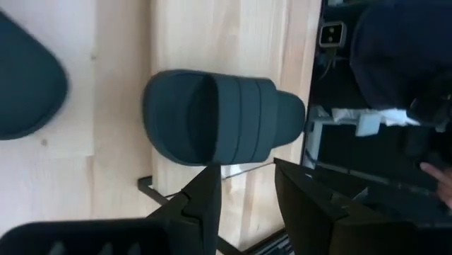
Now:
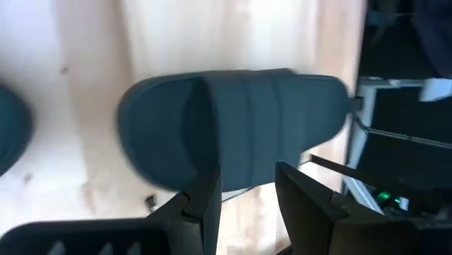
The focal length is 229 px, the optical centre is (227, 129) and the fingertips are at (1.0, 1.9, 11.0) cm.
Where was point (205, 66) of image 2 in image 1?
[206, 70]
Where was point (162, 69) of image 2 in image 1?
[176, 65]
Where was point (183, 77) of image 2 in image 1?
[195, 72]
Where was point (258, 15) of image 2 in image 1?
[243, 41]
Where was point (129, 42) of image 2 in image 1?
[154, 37]
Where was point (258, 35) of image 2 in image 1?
[242, 56]
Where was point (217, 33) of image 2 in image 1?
[214, 48]
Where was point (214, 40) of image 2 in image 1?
[212, 52]
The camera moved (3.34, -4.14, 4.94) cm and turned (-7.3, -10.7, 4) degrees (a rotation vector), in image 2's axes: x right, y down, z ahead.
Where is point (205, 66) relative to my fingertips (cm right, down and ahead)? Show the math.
In image 1: (206, 70)
Lens distortion: small
With the camera's turn undone = (206, 70) rotated by (7.3, 10.7, -4) degrees = (244, 38)
Parallax in x = 244 - 205 = 39 px
Pixels from centre = 244 - 227 = 17 px
Depth = (focal length * move right - pixels from centre * move ahead) / parallax = (229 * 3.34 - 17 * 4.94) / 39 = (764.86 - 83.98) / 39 = 680.88 / 39 = 17.5 cm
Right of the camera = (x - centre x) * depth / focal length = (205 - 227) * 17.5 / 229 = -1.7 cm
Down from the camera = (y - centre y) * depth / focal length = (66 - 129) * 17.5 / 229 = -4.8 cm
Offset = (right, down, depth) - fingertips = (-1.7, -4.8, 17.5) - (1.0, 1.9, 11.0) = (-2.7, -6.7, 6.5) cm
Between the fingers? no
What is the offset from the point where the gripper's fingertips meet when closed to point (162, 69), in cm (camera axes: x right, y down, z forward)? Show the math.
In image 1: (176, 65)
Lens distortion: small
With the camera's turn undone = (176, 65) rotated by (7.3, 10.7, -4) degrees = (213, 37)
Parallax in x = 213 - 162 = 51 px
Pixels from centre = 213 - 227 = -14 px
Depth = (focal length * move right - pixels from centre * move ahead) / parallax = (229 * 3.34 - (-14) * 4.94) / 51 = (764.86 - (-69.16)) / 51 = 834.02 / 51 = 16.4 cm
Right of the camera = (x - centre x) * depth / focal length = (162 - 227) * 16.4 / 229 = -4.7 cm
Down from the camera = (y - centre y) * depth / focal length = (69 - 129) * 16.4 / 229 = -4.3 cm
Offset = (right, down, depth) - fingertips = (-4.7, -4.3, 16.4) - (1.0, 1.9, 11.0) = (-5.7, -6.2, 5.4) cm
Between the fingers? no
